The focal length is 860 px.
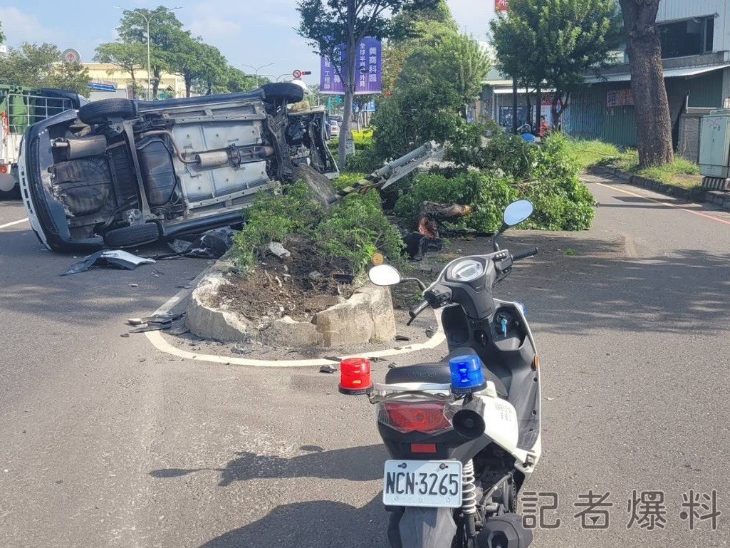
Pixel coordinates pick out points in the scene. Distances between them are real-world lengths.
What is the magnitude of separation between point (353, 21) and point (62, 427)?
22996mm

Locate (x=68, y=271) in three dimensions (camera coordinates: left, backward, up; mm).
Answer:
(3627, -10504, 26)

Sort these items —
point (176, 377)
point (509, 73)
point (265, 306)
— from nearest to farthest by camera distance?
point (176, 377) < point (265, 306) < point (509, 73)

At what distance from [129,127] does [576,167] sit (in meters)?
7.19

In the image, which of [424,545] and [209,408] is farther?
[209,408]

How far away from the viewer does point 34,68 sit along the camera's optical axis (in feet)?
135

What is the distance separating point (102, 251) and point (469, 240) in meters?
5.20

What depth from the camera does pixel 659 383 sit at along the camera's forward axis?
6.22 metres

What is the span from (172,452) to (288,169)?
8.94m

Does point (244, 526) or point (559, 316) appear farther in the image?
point (559, 316)

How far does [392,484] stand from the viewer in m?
3.16

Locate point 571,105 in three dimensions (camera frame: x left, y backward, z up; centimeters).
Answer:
(-1155, -4821, 940)

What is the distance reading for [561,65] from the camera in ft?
129

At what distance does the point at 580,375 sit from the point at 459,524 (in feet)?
11.0

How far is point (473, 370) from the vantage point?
312 cm

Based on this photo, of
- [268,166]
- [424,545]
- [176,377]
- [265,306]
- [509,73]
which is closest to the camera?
[424,545]

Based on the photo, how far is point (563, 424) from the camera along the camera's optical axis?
213 inches

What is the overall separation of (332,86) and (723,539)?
134ft

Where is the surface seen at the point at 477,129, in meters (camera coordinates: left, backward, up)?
(-1.94, -14.87, 2.50)

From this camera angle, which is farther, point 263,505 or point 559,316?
point 559,316

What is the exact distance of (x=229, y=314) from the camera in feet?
23.8

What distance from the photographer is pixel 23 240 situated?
13016 millimetres

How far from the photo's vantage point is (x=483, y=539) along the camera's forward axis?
11.0 ft
